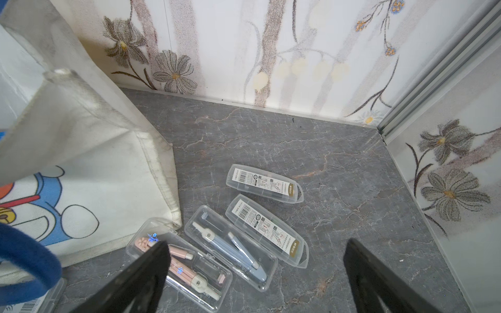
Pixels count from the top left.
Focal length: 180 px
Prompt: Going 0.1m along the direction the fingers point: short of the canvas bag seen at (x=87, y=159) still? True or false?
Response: False

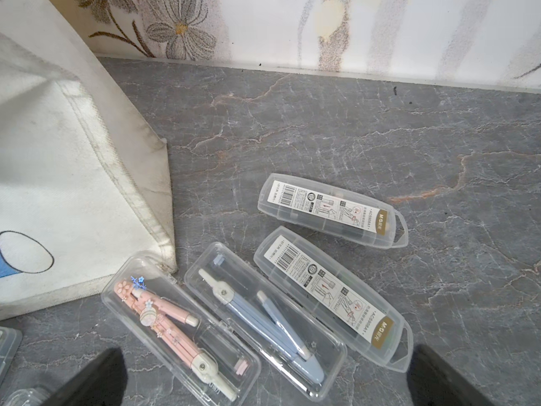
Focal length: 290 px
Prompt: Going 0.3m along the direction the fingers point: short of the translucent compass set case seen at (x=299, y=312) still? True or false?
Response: False

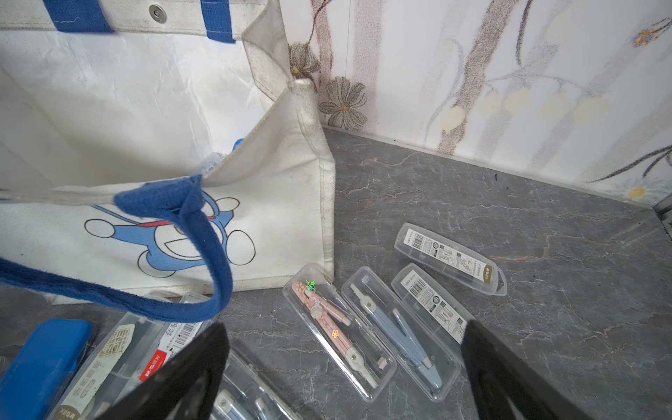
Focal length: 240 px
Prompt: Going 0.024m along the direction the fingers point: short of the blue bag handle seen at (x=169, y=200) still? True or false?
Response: True

